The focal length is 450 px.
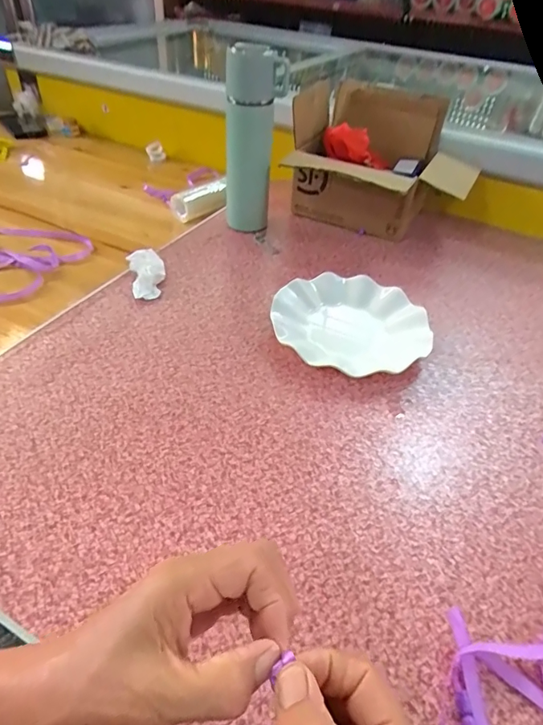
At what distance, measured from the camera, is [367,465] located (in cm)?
41.0

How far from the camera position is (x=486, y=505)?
389 millimetres

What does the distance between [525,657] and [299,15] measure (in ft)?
6.832

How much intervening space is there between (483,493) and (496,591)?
0.275 feet

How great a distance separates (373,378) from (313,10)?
1.765 meters

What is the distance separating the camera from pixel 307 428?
1.433 feet

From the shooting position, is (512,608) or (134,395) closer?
(512,608)

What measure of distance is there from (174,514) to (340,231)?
53.4cm

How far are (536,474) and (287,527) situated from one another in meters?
0.239

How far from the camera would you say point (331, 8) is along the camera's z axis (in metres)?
1.597

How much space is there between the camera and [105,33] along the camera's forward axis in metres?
1.190

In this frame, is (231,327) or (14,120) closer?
(231,327)

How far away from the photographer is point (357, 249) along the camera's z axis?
69.4 centimetres

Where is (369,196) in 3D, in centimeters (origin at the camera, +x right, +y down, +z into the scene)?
(15.0, -25.3, 69.0)

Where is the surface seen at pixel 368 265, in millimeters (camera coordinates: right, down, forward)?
(142, -142, 663)

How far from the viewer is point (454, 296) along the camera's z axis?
0.618m

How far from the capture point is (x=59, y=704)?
0.646 ft

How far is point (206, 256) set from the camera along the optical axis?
2.132ft

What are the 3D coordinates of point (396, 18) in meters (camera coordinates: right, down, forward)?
(0.434, -1.194, 1.573)

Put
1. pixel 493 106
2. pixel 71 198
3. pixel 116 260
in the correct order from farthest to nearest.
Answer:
pixel 493 106, pixel 71 198, pixel 116 260

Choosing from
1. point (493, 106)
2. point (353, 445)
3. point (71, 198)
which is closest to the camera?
point (353, 445)

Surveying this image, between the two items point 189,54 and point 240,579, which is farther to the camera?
point 189,54

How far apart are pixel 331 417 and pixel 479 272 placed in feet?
1.257
